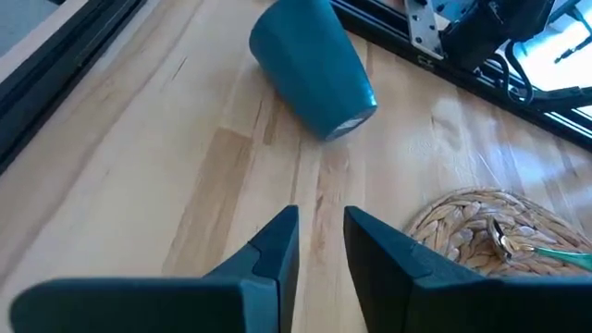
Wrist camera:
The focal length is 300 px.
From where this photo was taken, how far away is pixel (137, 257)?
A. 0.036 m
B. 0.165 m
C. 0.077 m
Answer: B
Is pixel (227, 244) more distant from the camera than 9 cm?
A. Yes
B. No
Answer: A
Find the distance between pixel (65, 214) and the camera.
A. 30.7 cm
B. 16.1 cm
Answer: B
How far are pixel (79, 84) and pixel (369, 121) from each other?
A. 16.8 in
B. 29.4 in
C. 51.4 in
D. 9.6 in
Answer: D
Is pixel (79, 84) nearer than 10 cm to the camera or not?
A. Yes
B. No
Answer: B
